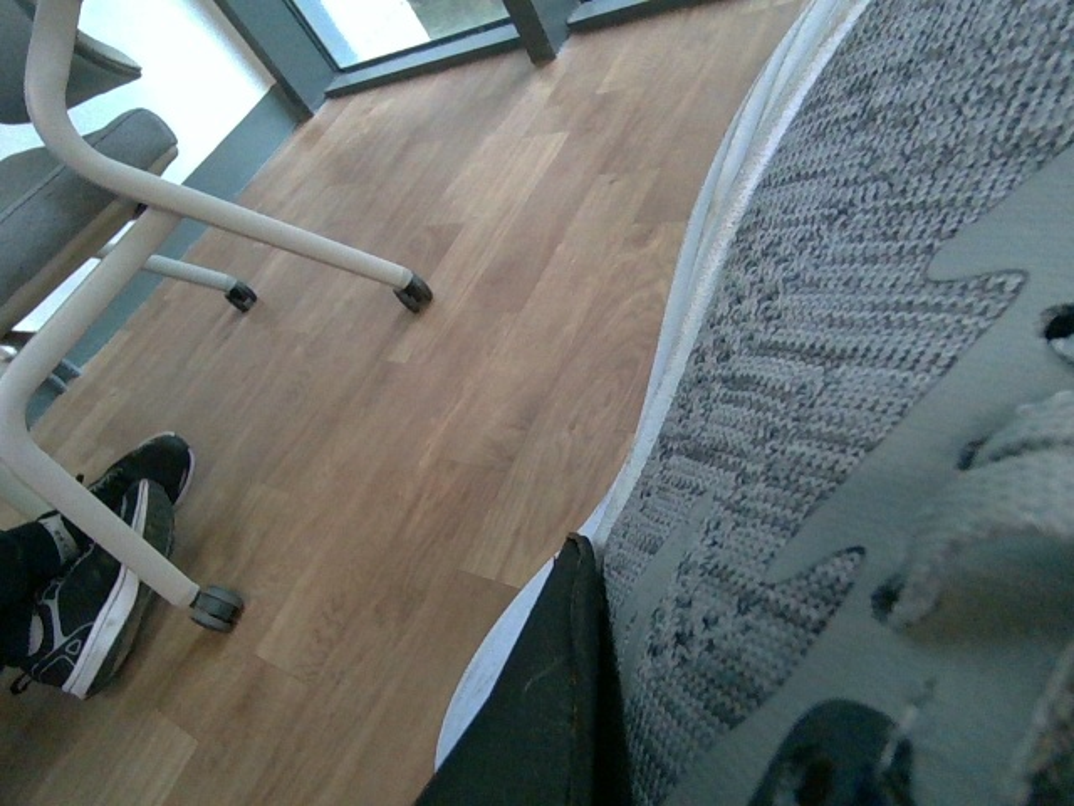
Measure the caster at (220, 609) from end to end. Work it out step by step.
Real size ≈ 5.2 cm
Edges: (195, 597), (237, 618)
Size in pixels = √((237 − 195)² + (618 − 597)²) = 47 px
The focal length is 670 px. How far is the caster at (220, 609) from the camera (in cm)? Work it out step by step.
Distance from the camera = focal length × real size / size in pixels = 670 × 5.2 / 47 = 74.1 cm
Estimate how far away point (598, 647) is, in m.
0.074
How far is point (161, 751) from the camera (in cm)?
69.6
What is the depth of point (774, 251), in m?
0.085
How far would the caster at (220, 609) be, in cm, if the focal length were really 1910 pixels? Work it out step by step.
Distance from the camera = focal length × real size / size in pixels = 1910 × 5.2 / 47 = 211.3 cm
